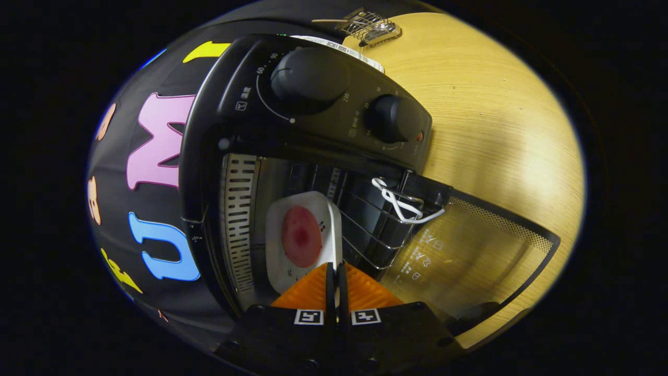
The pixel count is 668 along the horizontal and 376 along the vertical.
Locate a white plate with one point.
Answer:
(292, 229)

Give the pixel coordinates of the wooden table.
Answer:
(496, 130)

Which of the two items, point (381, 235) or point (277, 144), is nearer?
point (277, 144)

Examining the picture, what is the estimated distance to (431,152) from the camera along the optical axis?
6.28 inches

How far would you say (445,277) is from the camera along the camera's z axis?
123 mm

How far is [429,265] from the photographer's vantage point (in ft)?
0.46

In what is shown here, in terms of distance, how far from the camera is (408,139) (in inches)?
4.15

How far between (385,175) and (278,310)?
12.7cm

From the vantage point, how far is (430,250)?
5.62 inches

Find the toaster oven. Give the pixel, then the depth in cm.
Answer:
[313,130], 8.1 cm

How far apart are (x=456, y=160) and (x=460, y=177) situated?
2.0 centimetres

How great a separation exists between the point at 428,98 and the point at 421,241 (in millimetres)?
188

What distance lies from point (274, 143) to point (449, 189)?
0.12m

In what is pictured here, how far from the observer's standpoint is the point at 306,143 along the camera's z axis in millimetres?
84

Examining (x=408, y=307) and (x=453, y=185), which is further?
(x=453, y=185)

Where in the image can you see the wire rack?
(365,229)

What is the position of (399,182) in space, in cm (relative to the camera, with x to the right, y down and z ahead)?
(5.4, -1.2, 14.3)

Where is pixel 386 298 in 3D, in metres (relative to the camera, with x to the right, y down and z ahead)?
(0.029, 0.072, 0.082)

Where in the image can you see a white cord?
(389, 196)

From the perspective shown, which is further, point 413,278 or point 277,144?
point 413,278

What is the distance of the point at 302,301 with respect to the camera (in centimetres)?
8.2

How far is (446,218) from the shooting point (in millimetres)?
135
